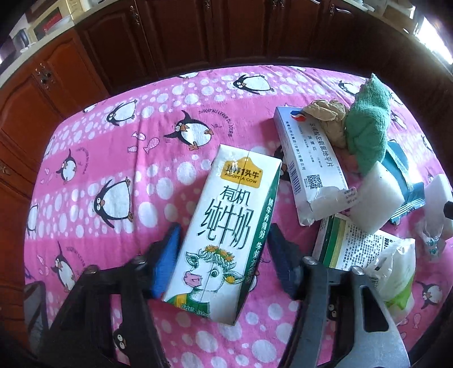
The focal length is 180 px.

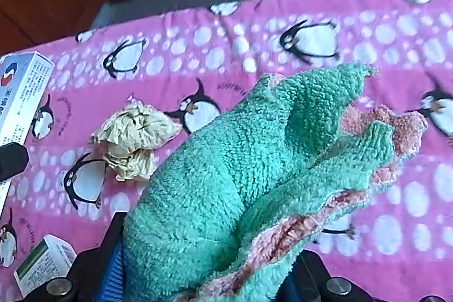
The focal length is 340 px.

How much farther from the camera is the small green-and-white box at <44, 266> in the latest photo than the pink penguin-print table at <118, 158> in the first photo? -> 5 cm.
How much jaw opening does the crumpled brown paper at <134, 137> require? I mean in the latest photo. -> 5 cm.
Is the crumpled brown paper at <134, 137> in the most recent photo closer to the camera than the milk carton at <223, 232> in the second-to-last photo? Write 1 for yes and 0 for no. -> 0
